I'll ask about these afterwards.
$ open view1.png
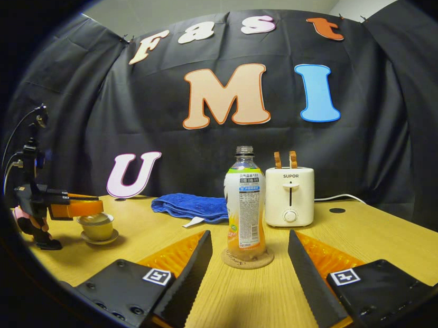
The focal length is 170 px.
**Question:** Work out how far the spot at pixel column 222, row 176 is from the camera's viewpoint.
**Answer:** The image puts the spot at pixel column 222, row 176 at a depth of 792 mm.

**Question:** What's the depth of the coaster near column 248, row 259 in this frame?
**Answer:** From the lens, the coaster near column 248, row 259 is about 257 mm away.

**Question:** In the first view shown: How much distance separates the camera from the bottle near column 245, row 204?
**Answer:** The distance between the camera and the bottle near column 245, row 204 comes out to 245 mm.

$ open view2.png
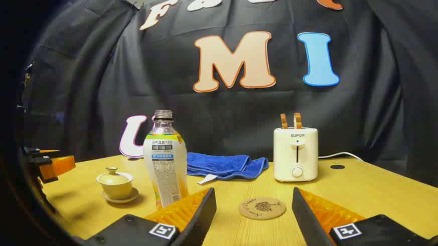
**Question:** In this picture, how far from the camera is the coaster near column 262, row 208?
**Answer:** From the lens, the coaster near column 262, row 208 is about 287 mm away.

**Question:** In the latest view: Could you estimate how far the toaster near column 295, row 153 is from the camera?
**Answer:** The image puts the toaster near column 295, row 153 at a depth of 393 mm.

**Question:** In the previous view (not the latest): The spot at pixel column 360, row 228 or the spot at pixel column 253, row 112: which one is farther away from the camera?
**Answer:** As for the spot at pixel column 360, row 228 and the spot at pixel column 253, row 112, the farther away is the spot at pixel column 253, row 112.

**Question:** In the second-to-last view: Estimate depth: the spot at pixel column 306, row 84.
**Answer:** The depth at the spot at pixel column 306, row 84 is 603 mm.

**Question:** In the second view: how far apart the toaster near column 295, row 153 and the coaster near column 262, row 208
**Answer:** From the toaster near column 295, row 153 to the coaster near column 262, row 208 it is 194 mm.

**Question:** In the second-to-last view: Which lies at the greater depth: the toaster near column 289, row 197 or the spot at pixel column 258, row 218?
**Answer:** When the toaster near column 289, row 197 and the spot at pixel column 258, row 218 are compared by camera distance, the farther is the toaster near column 289, row 197.

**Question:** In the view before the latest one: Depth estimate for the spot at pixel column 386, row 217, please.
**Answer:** The camera is separated from the spot at pixel column 386, row 217 by 293 mm.

